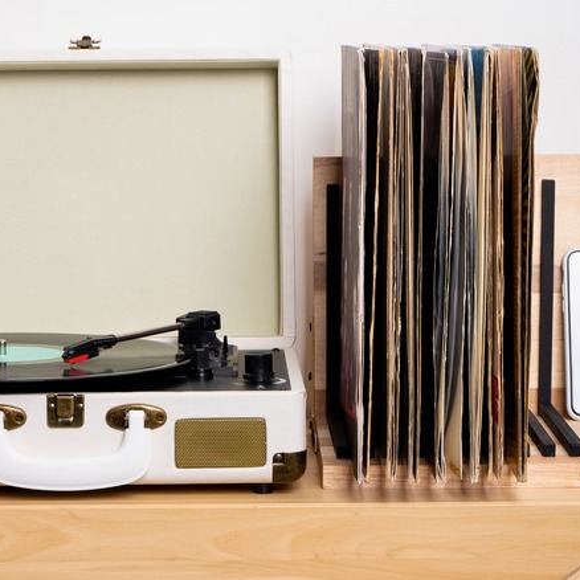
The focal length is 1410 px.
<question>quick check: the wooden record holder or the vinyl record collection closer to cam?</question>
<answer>vinyl record collection</answer>
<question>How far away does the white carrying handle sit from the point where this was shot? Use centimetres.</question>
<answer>100.0</answer>
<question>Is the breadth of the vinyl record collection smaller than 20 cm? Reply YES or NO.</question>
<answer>YES</answer>
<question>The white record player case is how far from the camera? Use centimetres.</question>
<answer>124.5</answer>
